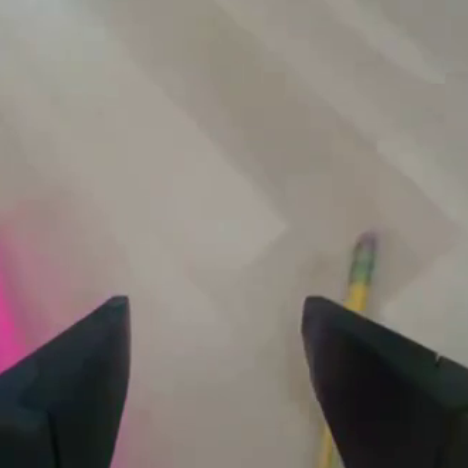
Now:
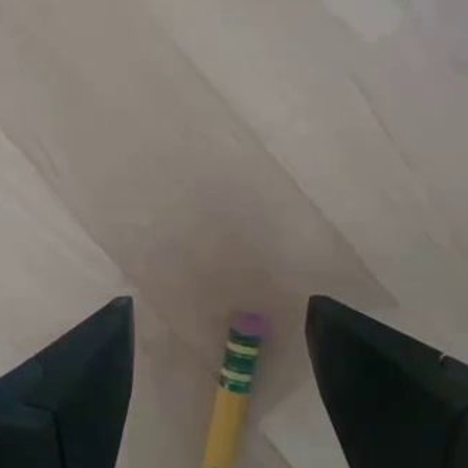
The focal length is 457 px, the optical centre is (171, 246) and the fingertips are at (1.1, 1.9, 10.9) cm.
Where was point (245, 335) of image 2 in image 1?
[365, 248]
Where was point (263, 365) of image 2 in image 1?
[378, 268]
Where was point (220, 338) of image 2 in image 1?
[349, 250]
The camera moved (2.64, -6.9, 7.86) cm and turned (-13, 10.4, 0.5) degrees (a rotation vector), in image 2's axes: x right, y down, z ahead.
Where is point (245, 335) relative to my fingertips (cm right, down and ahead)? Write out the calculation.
Match in image 1: (365, 248)
Lens distortion: small
Without the rotation = (365, 248) rotated by (13, -10.4, -0.5) degrees = (276, 144)
Parallax in y = 144 - 335 = -191 px
Pixels from centre = 144 - 246 = -102 px
Depth = (focal length * move down - pixels from centre * move ahead) / parallax = (457 * (-6.9) - (-102) * 7.86) / (-191) = (-3153.3 - (-801.72)) / (-191) = -2351.58 / (-191) = 12.3 cm
Right of the camera = (x - centre x) * depth / focal length = (245 - 171) * 12.3 / 457 = 2.0 cm
Down from the camera = (y - centre y) * depth / focal length = (335 - 246) * 12.3 / 457 = 2.4 cm
From the fingertips = (right, down, depth) - fingertips = (2.0, 2.4, 12.3) - (1.1, 1.9, 10.9) = (0.9, 0.5, 1.4) cm
Is that point where the fingertips would close? maybe
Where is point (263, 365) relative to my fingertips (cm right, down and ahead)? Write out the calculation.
Match in image 1: (378, 268)
Lens distortion: small
Without the rotation = (378, 268) rotated by (13, -10.4, -0.5) degrees = (286, 164)
Parallax in y = 164 - 365 = -201 px
Pixels from centre = 164 - 246 = -82 px
Depth = (focal length * move down - pixels from centre * move ahead) / parallax = (457 * (-6.9) - (-82) * 7.86) / (-201) = (-3153.3 - (-644.52)) / (-201) = -2508.78 / (-201) = 12.5 cm
Right of the camera = (x - centre x) * depth / focal length = (263 - 171) * 12.5 / 457 = 2.5 cm
Down from the camera = (y - centre y) * depth / focal length = (365 - 246) * 12.5 / 457 = 3.3 cm
From the fingertips = (right, down, depth) - fingertips = (2.5, 3.3, 12.5) - (1.1, 1.9, 10.9) = (1.4, 1.4, 1.6) cm
Is that point where the fingertips would close? no
